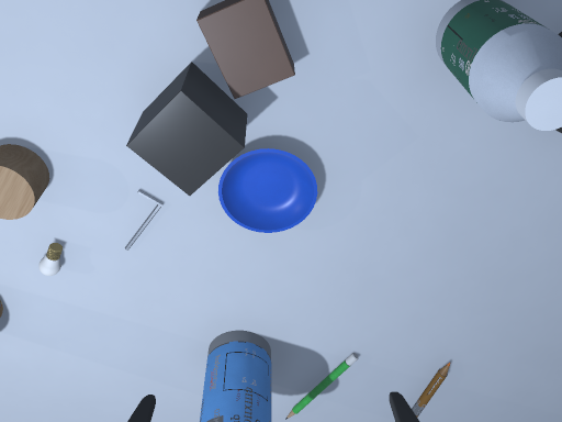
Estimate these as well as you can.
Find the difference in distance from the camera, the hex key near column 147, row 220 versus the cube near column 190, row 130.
approximately 11 centimeters
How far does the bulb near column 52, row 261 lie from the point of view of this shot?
approximately 47 centimeters
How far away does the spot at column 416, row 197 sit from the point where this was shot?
approximately 46 centimeters
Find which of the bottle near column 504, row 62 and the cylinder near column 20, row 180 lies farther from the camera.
the cylinder
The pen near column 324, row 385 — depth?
approximately 59 centimeters
